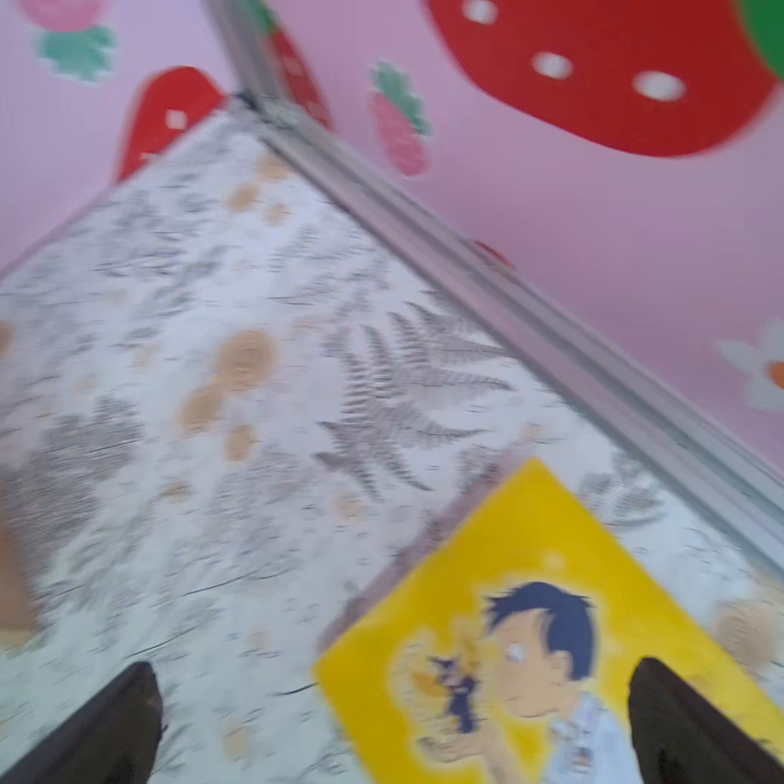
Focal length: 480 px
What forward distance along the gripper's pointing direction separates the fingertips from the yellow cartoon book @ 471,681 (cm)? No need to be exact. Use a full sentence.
Along the tool axis, the yellow cartoon book @ 471,681 sits beyond the tool tip by 8 cm.
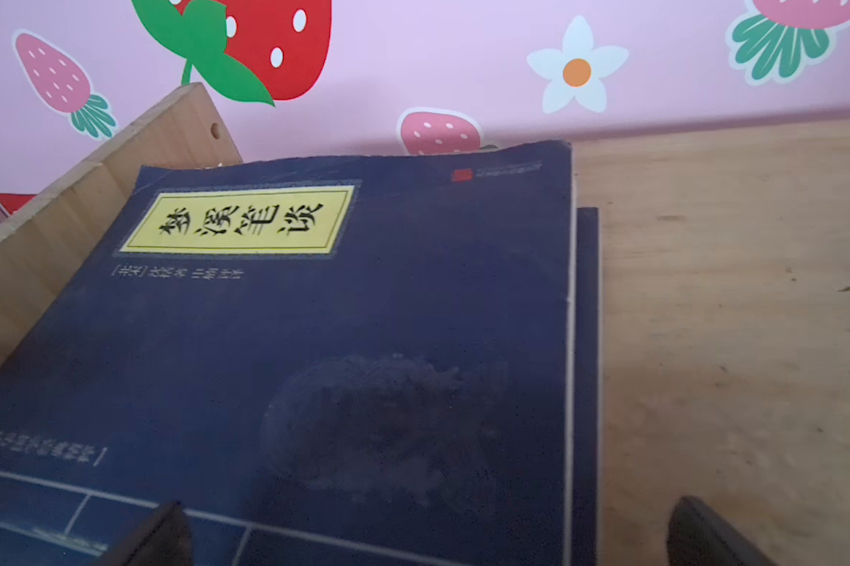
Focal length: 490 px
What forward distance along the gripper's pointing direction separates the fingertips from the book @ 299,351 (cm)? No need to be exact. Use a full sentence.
Along the tool axis, the book @ 299,351 sits beyond the tool tip by 6 cm.
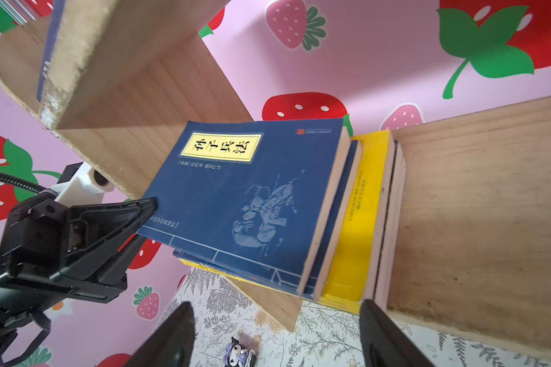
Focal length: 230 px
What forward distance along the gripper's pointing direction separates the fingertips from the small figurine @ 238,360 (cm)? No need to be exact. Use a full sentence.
Along the tool axis, the small figurine @ 238,360 sits beyond the tool tip by 16 cm.
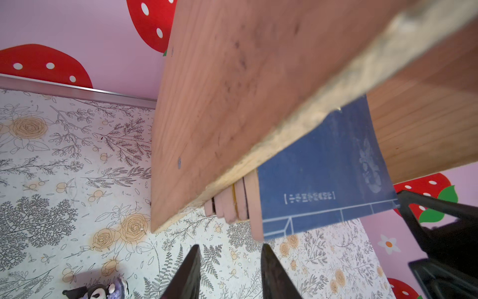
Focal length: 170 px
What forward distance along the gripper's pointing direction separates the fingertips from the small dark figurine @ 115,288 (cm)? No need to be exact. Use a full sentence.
Along the tool axis, the small dark figurine @ 115,288 sits beyond the tool tip by 7 cm.
